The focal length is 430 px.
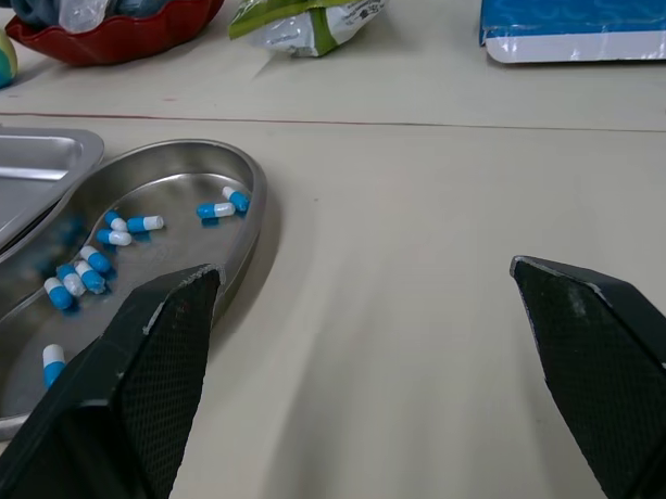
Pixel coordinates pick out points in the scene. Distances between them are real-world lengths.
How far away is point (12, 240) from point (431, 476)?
0.694 ft

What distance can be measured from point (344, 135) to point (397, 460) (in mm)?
200

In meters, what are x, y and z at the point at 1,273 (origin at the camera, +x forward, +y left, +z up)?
(0.190, 0.151, -0.011)

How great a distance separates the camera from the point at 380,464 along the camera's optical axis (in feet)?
0.41

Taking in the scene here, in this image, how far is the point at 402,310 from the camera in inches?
6.54

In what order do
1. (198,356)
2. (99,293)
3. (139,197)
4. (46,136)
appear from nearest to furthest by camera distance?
1. (198,356)
2. (99,293)
3. (139,197)
4. (46,136)

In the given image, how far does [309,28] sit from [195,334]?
0.34 m

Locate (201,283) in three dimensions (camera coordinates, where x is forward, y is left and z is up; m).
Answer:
(0.088, 0.027, -0.007)

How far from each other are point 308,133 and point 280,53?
16.7 cm

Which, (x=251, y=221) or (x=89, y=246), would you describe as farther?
(x=89, y=246)

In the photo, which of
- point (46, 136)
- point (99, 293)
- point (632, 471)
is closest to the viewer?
point (632, 471)

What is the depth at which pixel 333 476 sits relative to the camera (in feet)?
0.41

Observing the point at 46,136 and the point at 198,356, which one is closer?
the point at 198,356

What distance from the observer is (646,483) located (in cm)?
6.2

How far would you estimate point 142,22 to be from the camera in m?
0.39

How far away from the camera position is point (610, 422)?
0.225ft

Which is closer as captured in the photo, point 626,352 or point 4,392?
point 626,352

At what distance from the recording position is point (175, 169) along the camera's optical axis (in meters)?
0.25

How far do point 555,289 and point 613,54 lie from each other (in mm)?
296

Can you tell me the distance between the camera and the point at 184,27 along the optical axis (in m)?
0.43

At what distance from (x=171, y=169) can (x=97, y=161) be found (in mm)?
43

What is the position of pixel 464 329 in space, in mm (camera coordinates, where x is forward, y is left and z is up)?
(157, -48, -29)

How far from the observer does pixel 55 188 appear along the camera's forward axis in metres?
0.23
